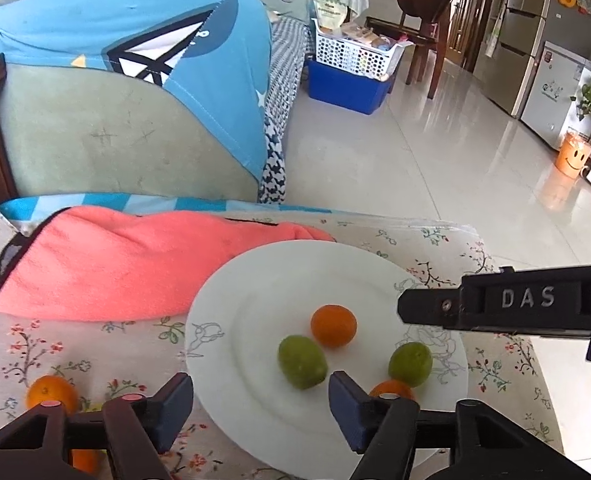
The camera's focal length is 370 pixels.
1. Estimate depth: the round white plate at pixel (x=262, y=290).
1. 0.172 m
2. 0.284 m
2
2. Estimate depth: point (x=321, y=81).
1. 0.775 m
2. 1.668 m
2
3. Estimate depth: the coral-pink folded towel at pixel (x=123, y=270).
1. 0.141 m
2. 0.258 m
2
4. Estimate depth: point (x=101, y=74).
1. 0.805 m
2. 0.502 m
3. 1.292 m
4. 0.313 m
4
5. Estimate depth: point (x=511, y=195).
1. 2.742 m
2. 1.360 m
2
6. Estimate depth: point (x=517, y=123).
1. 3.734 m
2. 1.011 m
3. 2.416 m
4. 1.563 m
3
